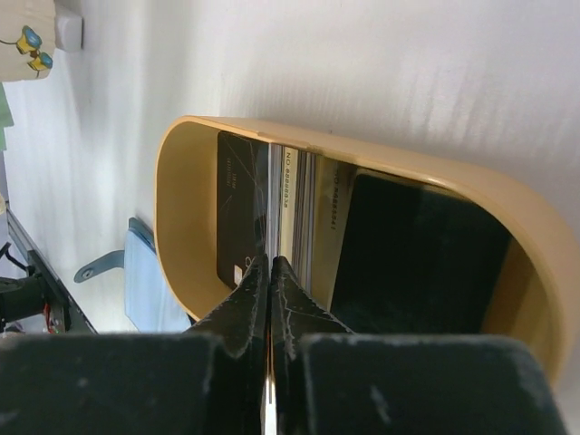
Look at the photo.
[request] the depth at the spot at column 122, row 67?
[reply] 12.3 in
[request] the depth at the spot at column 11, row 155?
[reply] 26.9 in
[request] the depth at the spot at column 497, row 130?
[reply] 5.1 in
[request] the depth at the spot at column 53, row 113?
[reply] 18.3 in
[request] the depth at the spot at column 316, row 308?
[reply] 3.7 in
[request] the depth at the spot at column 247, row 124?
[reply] 6.8 in
